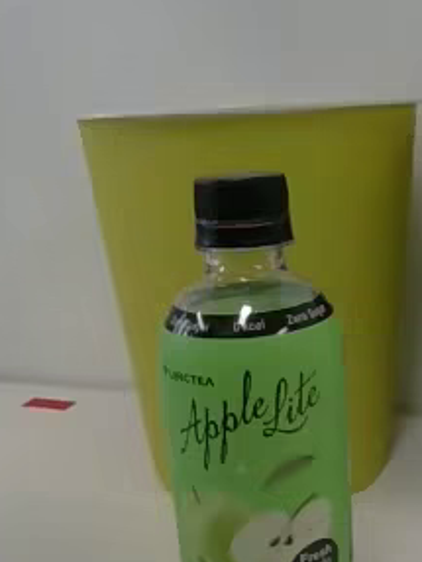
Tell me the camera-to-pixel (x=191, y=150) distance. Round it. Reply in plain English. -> Roughly 38 cm.
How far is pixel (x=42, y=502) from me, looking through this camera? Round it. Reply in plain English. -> I'd estimate 49 cm.
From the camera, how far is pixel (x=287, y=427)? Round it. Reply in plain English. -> Roughly 23 cm.
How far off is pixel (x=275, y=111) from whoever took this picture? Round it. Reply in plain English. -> The depth is 37 cm.
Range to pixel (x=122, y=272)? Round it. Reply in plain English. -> 44 cm.
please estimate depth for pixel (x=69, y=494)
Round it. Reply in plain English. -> I'd say 50 cm.
